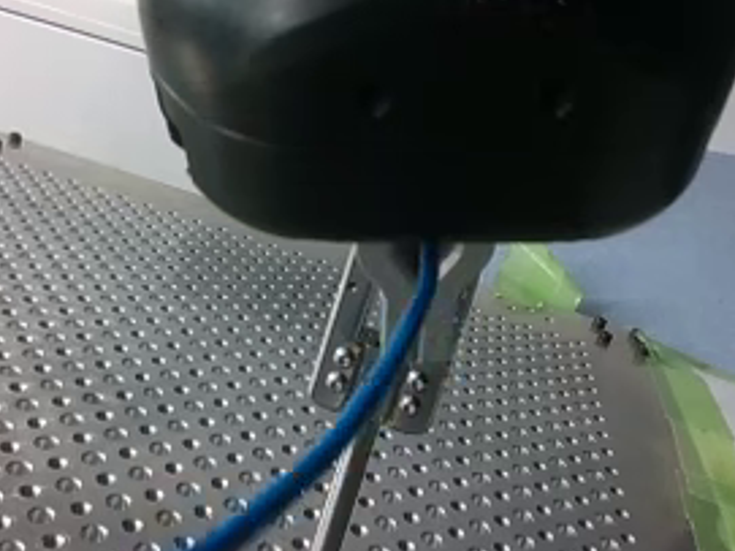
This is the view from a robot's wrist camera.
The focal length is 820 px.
point (587, 411) depth from viewpoint: 50.1 cm.
the post at (329, 530)-to-point (617, 275) depth gap: 57.6 cm.
more remote of point (104, 215) and point (720, 207): Point (720, 207).
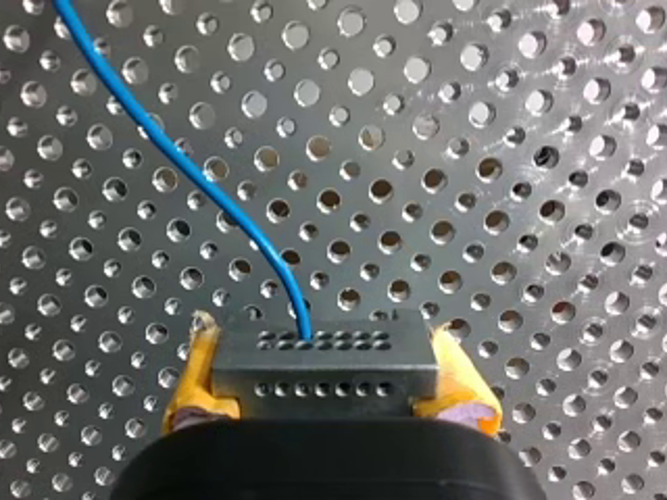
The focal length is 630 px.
the perforated tabletop at (545, 209) depth from viewpoint: 24.4 cm.
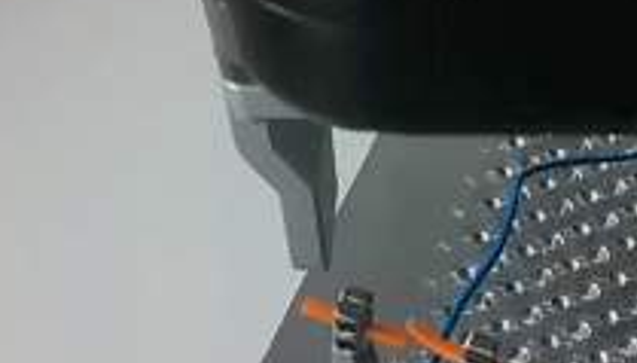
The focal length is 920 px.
the clip at (358, 318) depth from viewpoint: 17.6 cm.
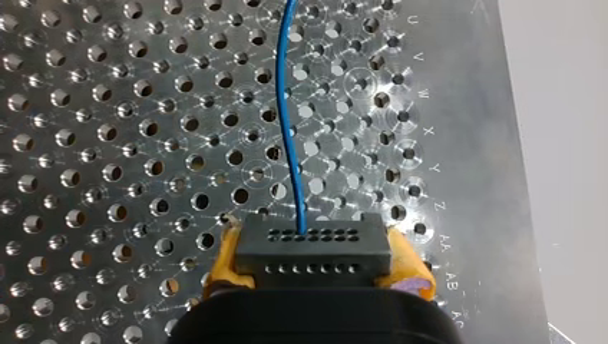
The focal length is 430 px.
point (247, 320) depth from viewpoint: 8.0 cm.
